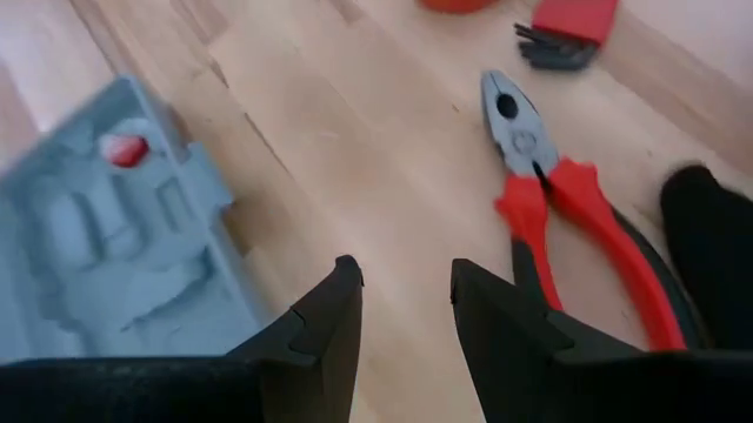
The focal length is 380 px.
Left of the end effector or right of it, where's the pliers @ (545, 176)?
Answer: right
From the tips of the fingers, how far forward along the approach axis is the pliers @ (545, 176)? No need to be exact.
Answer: 6 cm
